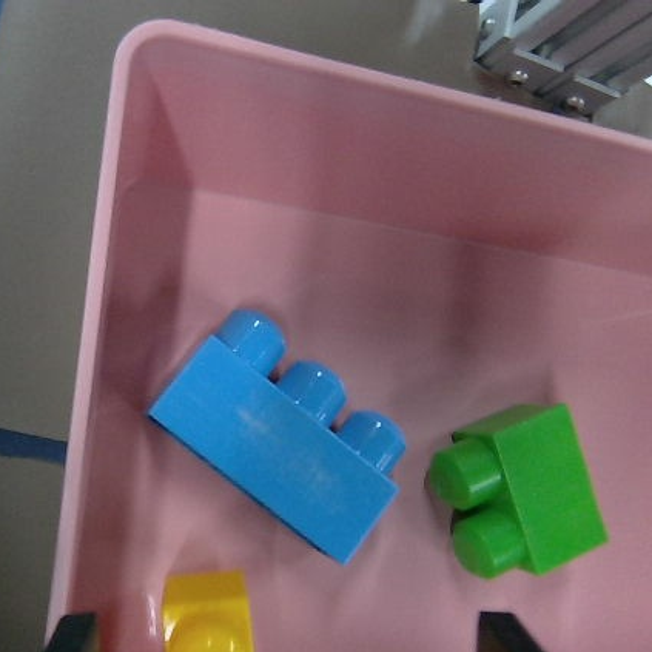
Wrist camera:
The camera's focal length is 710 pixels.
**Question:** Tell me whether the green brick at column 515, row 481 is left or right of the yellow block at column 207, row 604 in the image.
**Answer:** Right.

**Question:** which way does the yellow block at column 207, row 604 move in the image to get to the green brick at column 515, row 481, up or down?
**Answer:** Up.

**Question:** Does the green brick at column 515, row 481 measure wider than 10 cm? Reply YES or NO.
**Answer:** NO.

